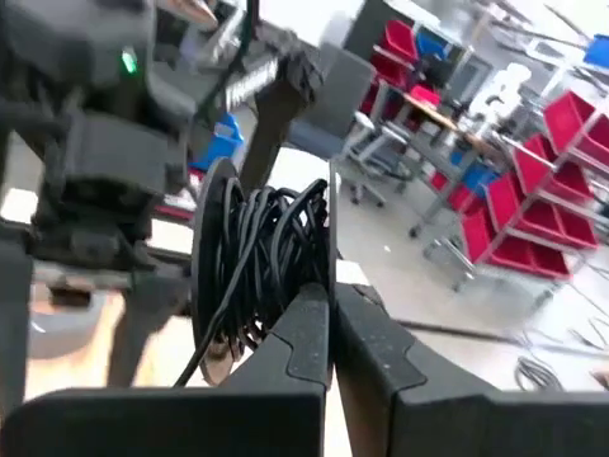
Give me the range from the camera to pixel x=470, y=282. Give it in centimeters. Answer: 348.4 centimeters.
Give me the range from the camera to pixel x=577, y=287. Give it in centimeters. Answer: 429.6 centimeters.
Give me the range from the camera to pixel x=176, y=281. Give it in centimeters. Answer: 22.4 centimeters.
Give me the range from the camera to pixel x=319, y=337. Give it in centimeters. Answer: 7.4 centimeters.
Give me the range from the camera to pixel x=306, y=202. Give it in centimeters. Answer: 12.7 centimeters.
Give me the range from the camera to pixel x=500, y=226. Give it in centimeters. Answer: 307.5 centimeters.
